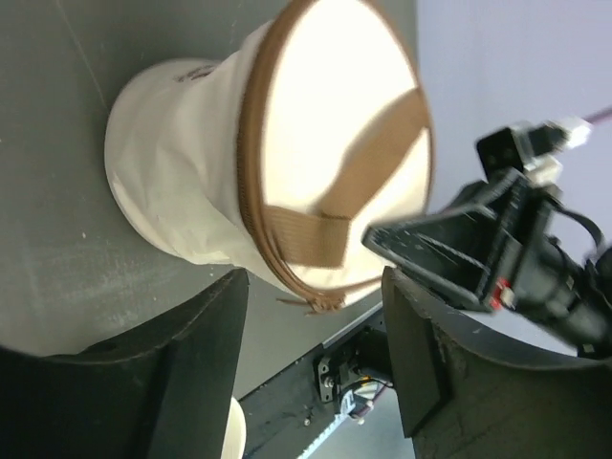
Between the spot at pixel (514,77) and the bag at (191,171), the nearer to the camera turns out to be the bag at (191,171).
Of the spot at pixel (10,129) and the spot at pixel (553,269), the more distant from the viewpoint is the spot at pixel (553,269).
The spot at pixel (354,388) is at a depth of 518 mm.
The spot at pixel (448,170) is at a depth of 698 mm.
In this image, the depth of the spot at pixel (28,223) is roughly 230 mm.
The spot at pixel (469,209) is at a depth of 252 mm.
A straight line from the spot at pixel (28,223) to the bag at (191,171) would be 126 mm long.
